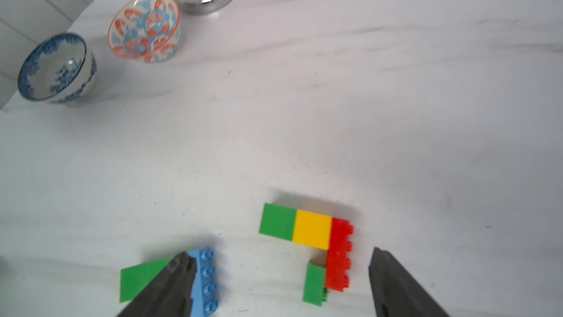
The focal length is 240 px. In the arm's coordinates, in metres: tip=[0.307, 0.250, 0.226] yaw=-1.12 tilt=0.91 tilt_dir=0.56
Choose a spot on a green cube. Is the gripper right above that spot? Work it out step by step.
Green cube: pixel (138, 275)
Going straight down, the gripper lands at: (307, 255)
Offset right in the image ≈ -0.187 m
Offset up in the image ≈ -0.022 m
Image right, in the arm's axes = (cos(yaw), sin(yaw)) = (cos(-1.12), sin(-1.12)) = (0.436, -0.900)
Image up, in the arm's axes = (-sin(yaw), cos(yaw)) = (0.900, 0.436)
Move = offset right × image right + offset up × image up = -0.187 × (0.436, -0.900) + (-0.022) × (0.900, 0.436) = (-0.101, 0.159) m
Target = tip + move = (0.307, 0.250) + (-0.101, 0.159) = (0.206, 0.409) m
Distance to move = √((-0.101)² + 0.159²) = 0.188 m
Lined up (within 0.02 m)? 0.188 ≥ 0.02, so no
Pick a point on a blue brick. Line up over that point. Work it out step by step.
Blue brick: pixel (203, 295)
Going straight down, the gripper lands at: (307, 255)
Offset right in the image ≈ -0.110 m
Offset up in the image ≈ -0.037 m
Image right, in the arm's axes = (cos(yaw), sin(yaw)) = (cos(-1.12), sin(-1.12)) = (0.436, -0.900)
Image up, in the arm's axes = (-sin(yaw), cos(yaw)) = (0.900, 0.436)
Move = offset right × image right + offset up × image up = -0.110 × (0.436, -0.900) + (-0.037) × (0.900, 0.436) = (-0.081, 0.083) m
Target = tip + move = (0.307, 0.250) + (-0.081, 0.083) = (0.226, 0.333) m
Distance to move = √((-0.081)² + 0.083²) = 0.116 m
Lined up before the move (within 0.02 m)? 0.116 ≥ 0.02, so no
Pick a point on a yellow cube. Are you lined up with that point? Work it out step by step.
Yellow cube: pixel (312, 225)
Going straight down, the gripper lands at: (307, 255)
Offset right in the image ≈ 0.008 m
Offset up in the image ≈ 0.027 m
Image right, in the arm's axes = (cos(yaw), sin(yaw)) = (cos(-1.12), sin(-1.12)) = (0.436, -0.900)
Image up, in the arm's axes = (-sin(yaw), cos(yaw)) = (0.900, 0.436)
Move = offset right × image right + offset up × image up = 0.008 × (0.436, -0.900) + 0.027 × (0.900, 0.436) = (0.028, 0.005) m
Target = tip + move = (0.307, 0.250) + (0.028, 0.005) = (0.335, 0.255) m
Distance to move = √(0.028² + 0.005²) = 0.028 m
Lined up (within 0.02 m)? 0.028 ≥ 0.02, so no
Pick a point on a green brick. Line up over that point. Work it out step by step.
Green brick: pixel (278, 219)
Going straight down, the gripper lands at: (307, 255)
Offset right in the image ≈ -0.029 m
Offset up in the image ≈ 0.033 m
Image right, in the arm's axes = (cos(yaw), sin(yaw)) = (cos(-1.12), sin(-1.12)) = (0.436, -0.900)
Image up, in the arm's axes = (-sin(yaw), cos(yaw)) = (0.900, 0.436)
Move = offset right × image right + offset up × image up = -0.029 × (0.436, -0.900) + 0.033 × (0.900, 0.436) = (0.017, 0.040) m
Target = tip + move = (0.307, 0.250) + (0.017, 0.040) = (0.324, 0.290) m
Distance to move = √(0.017² + 0.040²) = 0.043 m
Lined up before the move (within 0.02 m)? 0.043 ≥ 0.02, so no
